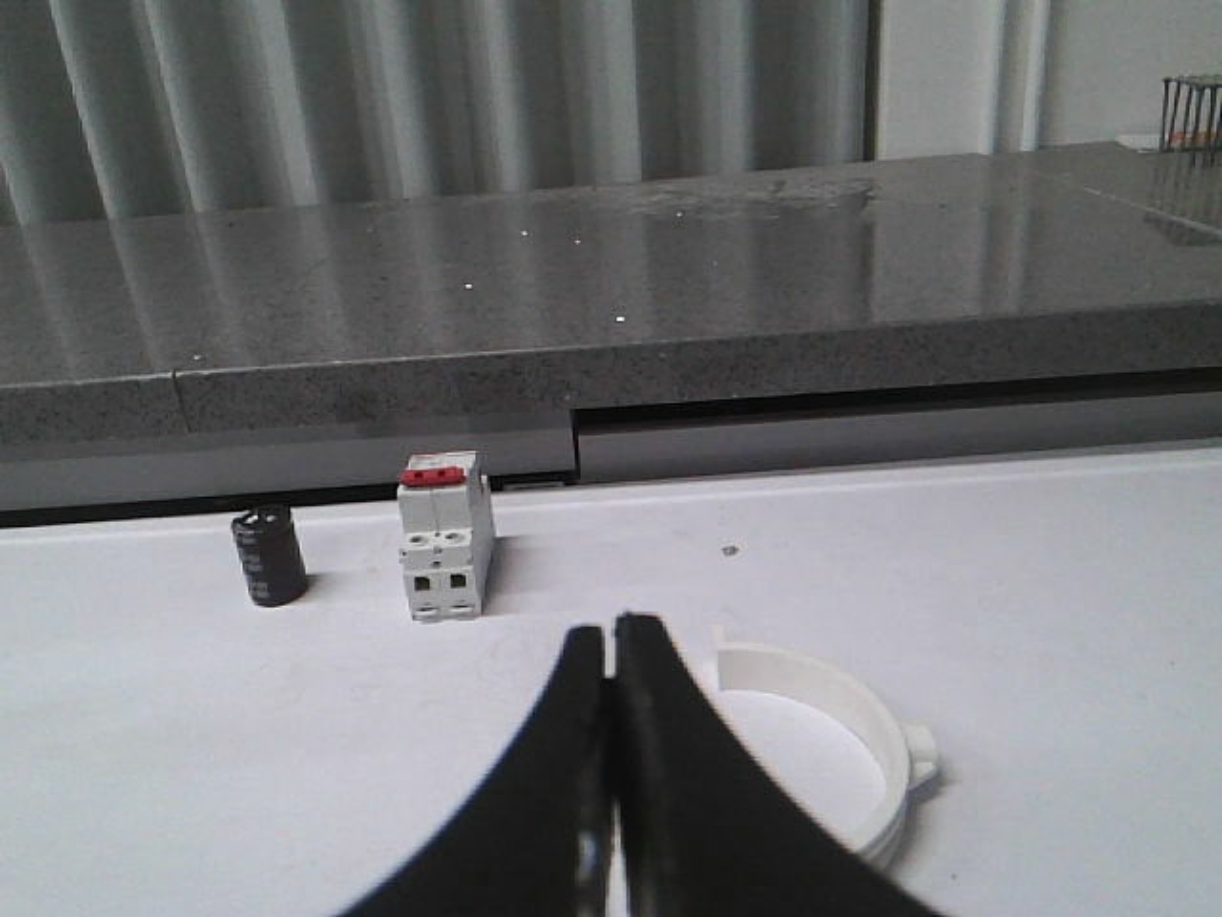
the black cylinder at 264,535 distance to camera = 481 mm
